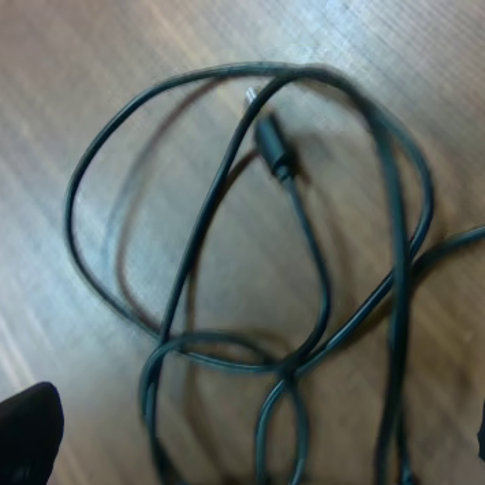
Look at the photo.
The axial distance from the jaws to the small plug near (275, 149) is 7.7 cm.
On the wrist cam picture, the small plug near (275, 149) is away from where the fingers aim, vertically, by 3.8 cm up.
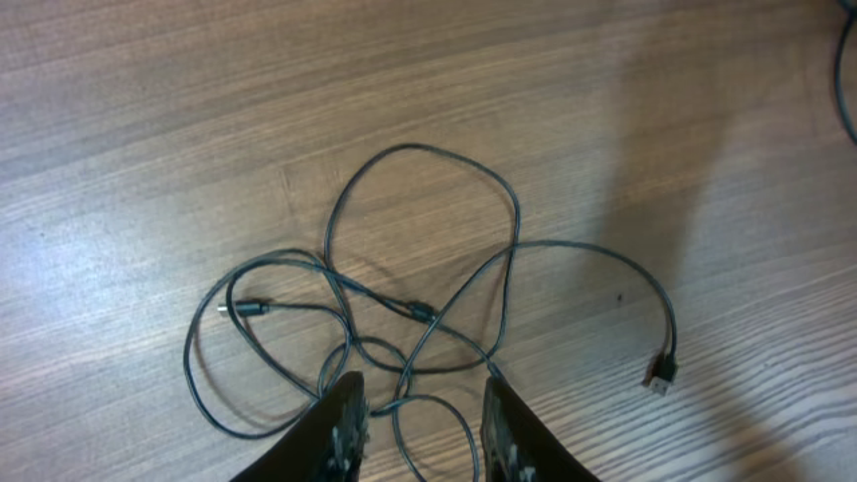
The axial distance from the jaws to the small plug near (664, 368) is 20.5 cm.
